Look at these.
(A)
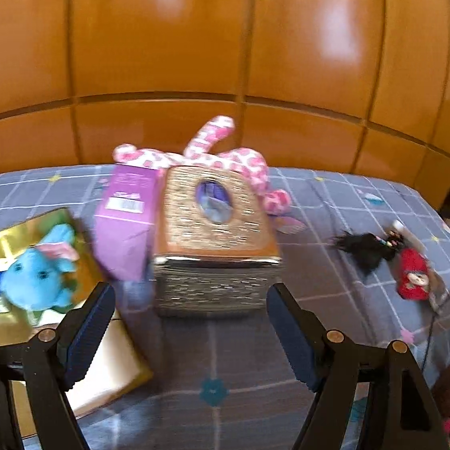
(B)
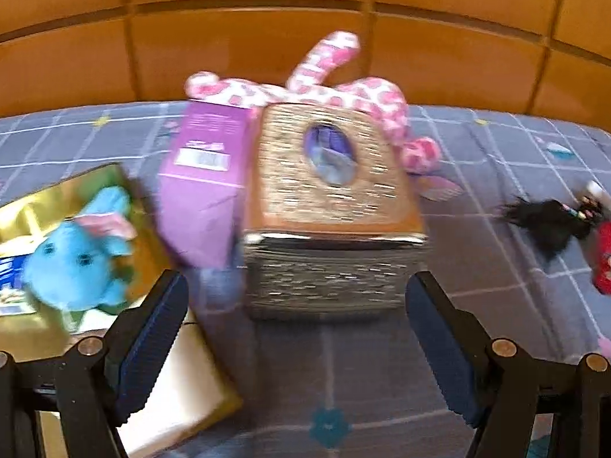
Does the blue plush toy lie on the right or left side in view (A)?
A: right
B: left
B
